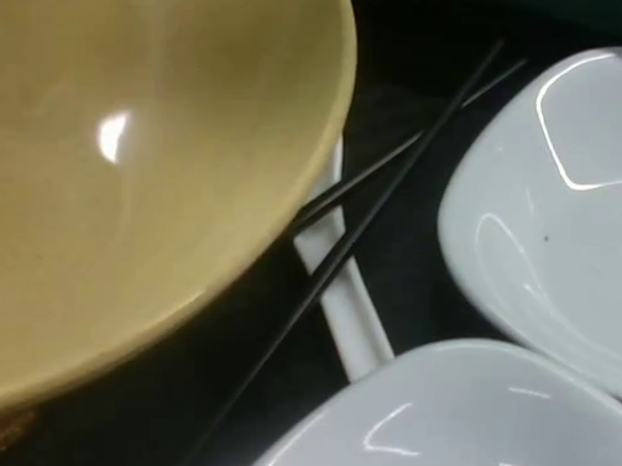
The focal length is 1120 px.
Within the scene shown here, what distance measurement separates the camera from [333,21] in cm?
29.3

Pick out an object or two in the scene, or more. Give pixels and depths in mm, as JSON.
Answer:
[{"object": "white spoon handle", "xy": [350, 302], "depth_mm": 344}]

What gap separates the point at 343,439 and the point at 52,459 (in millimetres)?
86

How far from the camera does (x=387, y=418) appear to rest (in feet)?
0.96

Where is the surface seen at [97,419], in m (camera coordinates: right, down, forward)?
(-0.061, 0.053, 0.328)

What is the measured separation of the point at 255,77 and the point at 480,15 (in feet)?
0.43

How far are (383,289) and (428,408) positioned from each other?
6.6 centimetres

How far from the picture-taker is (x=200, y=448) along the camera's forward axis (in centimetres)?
31.7

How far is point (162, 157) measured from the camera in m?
0.35

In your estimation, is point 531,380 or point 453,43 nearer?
point 531,380

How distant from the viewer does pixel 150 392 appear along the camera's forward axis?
1.090 ft

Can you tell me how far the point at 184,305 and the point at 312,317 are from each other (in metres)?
0.12

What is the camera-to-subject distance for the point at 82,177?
0.36 meters

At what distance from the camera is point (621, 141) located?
37.0cm

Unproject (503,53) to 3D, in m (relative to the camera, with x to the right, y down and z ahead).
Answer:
(0.072, -0.067, 0.415)

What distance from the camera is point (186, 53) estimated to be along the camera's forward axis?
13.90 inches
